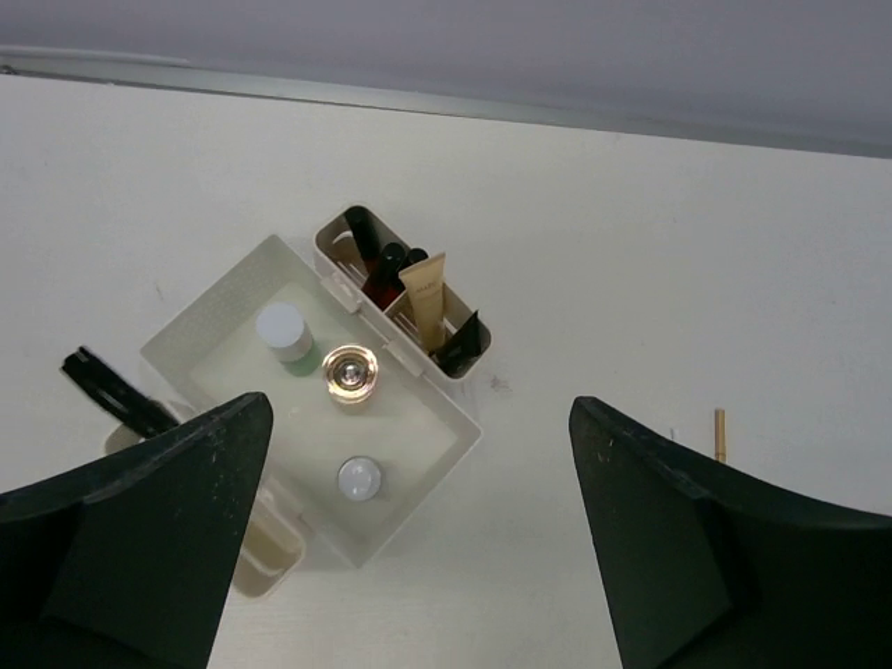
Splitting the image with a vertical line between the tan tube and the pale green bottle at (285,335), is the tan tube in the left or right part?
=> right
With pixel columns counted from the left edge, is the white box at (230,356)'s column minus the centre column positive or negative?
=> negative
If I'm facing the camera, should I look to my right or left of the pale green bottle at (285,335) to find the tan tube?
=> left
